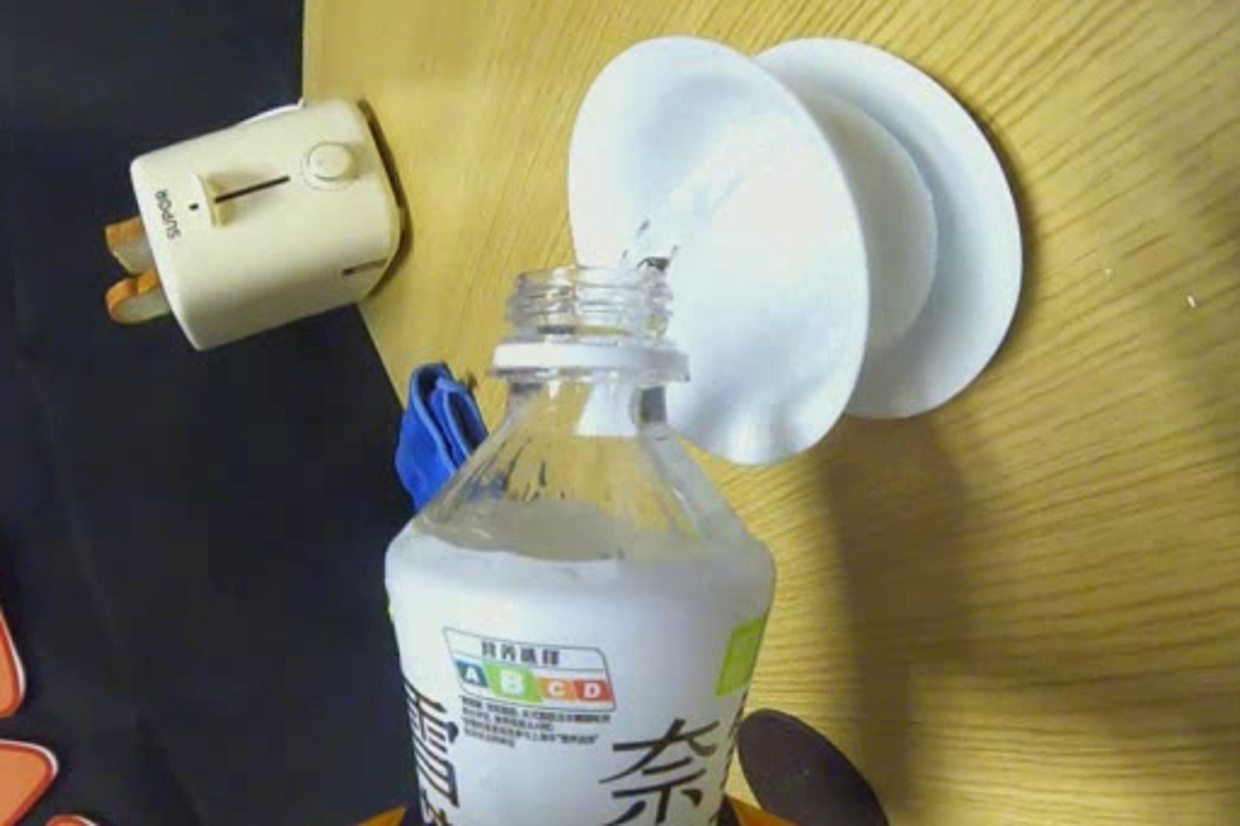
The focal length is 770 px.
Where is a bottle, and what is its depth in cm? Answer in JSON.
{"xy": [572, 570], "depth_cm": 9.7}
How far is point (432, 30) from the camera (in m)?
0.328
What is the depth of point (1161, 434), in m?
0.119
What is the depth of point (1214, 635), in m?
0.119
